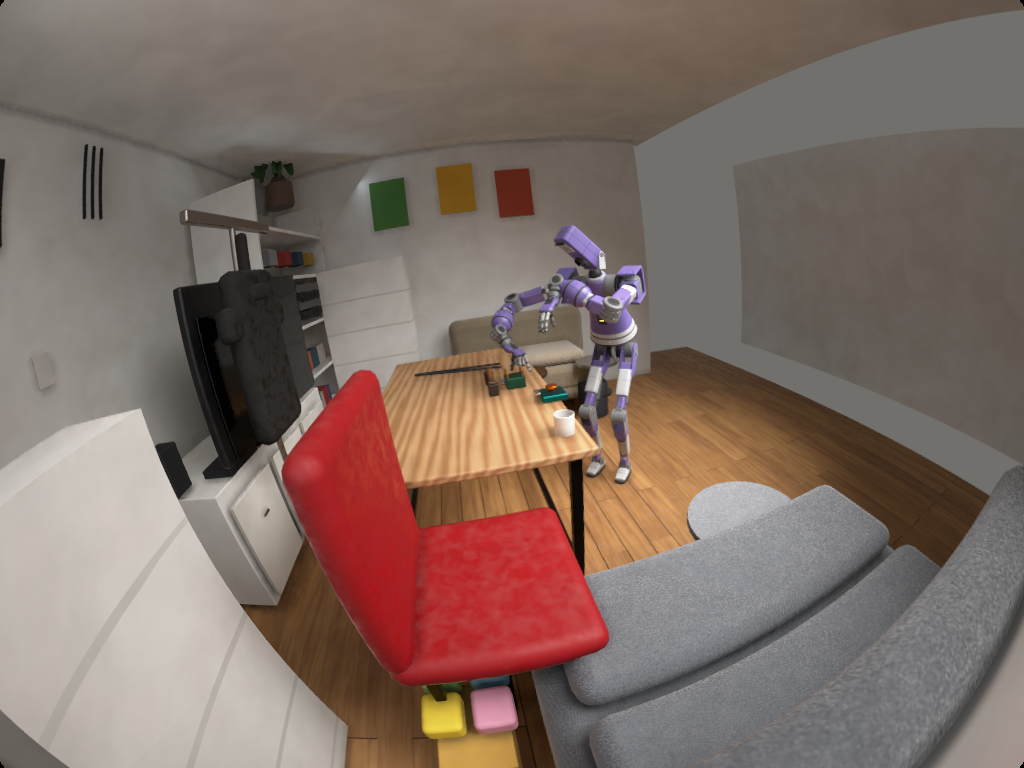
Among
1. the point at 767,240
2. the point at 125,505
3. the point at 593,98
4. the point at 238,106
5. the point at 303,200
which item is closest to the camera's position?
the point at 125,505

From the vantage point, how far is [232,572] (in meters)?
1.30

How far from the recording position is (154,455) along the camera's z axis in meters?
0.52

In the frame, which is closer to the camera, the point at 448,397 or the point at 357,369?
the point at 448,397

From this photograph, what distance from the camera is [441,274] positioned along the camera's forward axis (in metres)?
3.51

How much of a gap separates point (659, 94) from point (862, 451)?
9.933 ft

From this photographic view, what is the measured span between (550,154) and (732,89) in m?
1.90

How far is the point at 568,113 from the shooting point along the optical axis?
8.494 ft

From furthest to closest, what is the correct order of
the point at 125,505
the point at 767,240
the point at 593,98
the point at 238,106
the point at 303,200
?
the point at 767,240 > the point at 303,200 > the point at 593,98 > the point at 238,106 > the point at 125,505

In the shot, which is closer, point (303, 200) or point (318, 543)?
point (318, 543)

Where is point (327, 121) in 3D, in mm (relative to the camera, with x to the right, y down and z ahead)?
(-1278, -1818, 2007)

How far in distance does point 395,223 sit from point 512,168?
4.066 feet

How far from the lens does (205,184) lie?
195.4 cm

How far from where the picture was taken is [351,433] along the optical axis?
27.60 inches

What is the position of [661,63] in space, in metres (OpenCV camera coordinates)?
(0.917, -1.965, 1.645)

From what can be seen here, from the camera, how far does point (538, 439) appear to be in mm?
1370

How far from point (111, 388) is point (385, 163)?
9.778 ft

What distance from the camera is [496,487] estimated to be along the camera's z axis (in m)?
2.40

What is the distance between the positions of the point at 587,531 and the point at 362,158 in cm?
360.5

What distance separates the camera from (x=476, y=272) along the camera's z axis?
356.3cm

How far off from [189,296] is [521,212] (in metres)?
2.98

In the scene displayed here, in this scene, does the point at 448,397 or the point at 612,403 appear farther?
the point at 612,403

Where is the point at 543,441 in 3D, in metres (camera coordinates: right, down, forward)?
(0.112, 0.204, 1.351)
